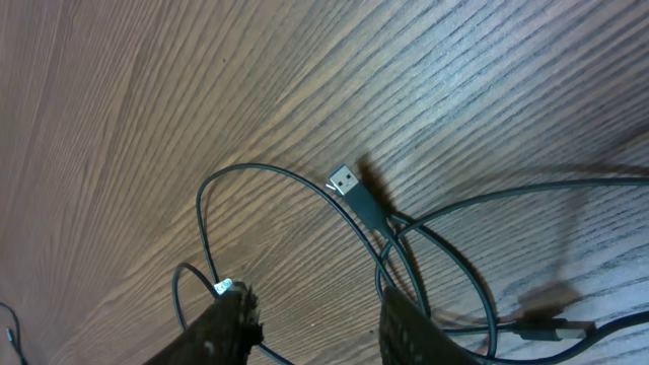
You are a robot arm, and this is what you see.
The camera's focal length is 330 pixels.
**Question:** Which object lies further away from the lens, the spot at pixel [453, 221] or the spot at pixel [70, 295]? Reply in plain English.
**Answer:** That would be the spot at pixel [70, 295].

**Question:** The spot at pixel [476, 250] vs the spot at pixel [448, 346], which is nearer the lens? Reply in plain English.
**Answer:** The spot at pixel [448, 346], it seems.

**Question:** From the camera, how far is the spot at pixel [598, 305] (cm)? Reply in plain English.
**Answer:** The depth is 16 centimeters.

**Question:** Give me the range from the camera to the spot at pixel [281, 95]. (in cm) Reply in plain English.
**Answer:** I'd estimate 21 centimeters.

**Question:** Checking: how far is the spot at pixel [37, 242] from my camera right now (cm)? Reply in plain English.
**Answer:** The camera is 49 centimeters from the spot at pixel [37, 242].

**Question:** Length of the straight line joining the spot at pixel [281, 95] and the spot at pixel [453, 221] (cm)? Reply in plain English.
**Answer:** Around 13 centimeters.

